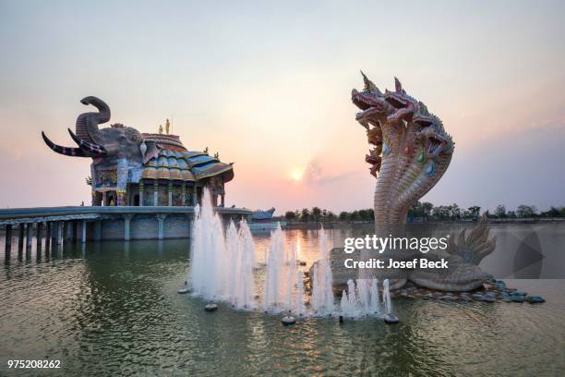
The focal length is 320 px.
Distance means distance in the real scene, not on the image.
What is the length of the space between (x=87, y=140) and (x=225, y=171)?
57.5ft

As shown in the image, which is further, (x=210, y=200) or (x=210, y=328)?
(x=210, y=200)

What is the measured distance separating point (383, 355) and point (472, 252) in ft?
28.5

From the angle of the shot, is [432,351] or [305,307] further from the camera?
[305,307]

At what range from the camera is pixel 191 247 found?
1257 inches

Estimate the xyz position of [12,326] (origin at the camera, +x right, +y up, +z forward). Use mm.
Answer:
(-8031, -4105, 9578)

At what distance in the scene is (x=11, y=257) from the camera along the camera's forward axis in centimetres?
2503

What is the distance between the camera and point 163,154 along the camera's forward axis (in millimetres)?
46188

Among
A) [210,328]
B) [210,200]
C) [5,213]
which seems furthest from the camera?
[210,200]

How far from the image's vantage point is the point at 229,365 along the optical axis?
712 cm

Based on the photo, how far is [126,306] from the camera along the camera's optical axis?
38.2 feet

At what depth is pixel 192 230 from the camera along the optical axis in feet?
135

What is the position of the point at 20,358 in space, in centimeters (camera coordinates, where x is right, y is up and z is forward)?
(-614, -398, 756)

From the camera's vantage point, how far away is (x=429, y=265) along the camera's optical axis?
1348cm

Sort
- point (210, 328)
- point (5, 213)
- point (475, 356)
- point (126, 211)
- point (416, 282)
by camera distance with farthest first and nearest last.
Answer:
point (126, 211) → point (5, 213) → point (416, 282) → point (210, 328) → point (475, 356)

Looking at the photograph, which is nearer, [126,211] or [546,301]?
[546,301]

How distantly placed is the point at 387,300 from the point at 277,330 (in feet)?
13.1

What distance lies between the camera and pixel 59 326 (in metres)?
9.55

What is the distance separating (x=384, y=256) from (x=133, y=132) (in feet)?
125

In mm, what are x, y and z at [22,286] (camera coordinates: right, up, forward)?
(-11915, -4508, 14766)

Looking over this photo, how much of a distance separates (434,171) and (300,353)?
9659 millimetres

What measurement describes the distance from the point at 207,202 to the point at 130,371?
39.6 m

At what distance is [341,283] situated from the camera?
13.1 m
